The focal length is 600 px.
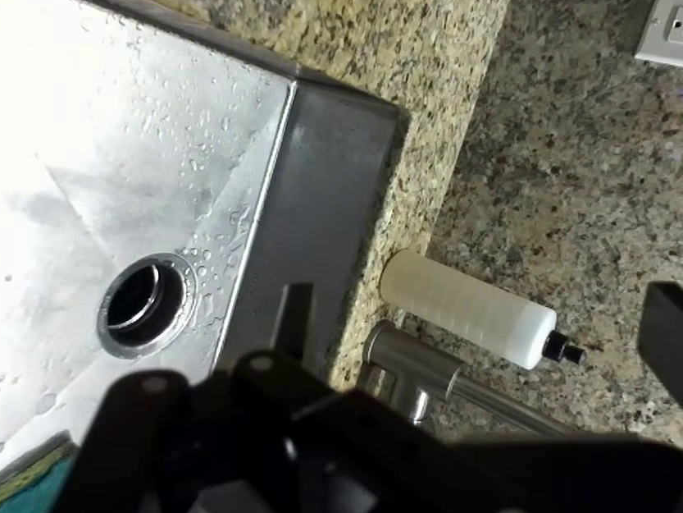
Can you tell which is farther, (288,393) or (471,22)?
(471,22)

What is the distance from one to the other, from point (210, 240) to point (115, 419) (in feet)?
1.828

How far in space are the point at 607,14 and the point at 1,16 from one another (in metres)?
0.534

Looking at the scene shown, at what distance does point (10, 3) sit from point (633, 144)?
1.770 feet

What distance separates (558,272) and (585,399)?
133mm

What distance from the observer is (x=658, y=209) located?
1.865 ft

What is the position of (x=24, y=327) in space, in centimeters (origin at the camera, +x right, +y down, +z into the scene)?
(-26.4, 5.9, 51.7)

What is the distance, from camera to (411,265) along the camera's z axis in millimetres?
641

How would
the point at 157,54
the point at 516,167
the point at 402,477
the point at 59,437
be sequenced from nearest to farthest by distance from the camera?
the point at 402,477, the point at 157,54, the point at 59,437, the point at 516,167

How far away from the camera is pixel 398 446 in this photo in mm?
86

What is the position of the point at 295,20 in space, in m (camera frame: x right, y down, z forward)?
(-0.031, -0.159, 0.404)

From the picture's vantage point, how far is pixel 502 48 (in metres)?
0.653

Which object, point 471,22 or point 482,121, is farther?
point 482,121

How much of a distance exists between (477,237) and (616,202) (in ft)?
0.493

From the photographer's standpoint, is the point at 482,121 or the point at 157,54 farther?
the point at 482,121

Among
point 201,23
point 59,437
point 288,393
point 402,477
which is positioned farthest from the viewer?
point 59,437

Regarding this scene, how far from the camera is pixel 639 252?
1.897 ft

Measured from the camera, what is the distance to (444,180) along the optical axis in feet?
2.218

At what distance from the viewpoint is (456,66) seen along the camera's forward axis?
60.3cm

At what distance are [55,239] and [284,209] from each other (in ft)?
0.780

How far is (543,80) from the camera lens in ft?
2.065

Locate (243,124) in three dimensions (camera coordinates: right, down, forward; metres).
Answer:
(-0.100, -0.135, 0.619)

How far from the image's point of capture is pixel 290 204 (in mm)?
663
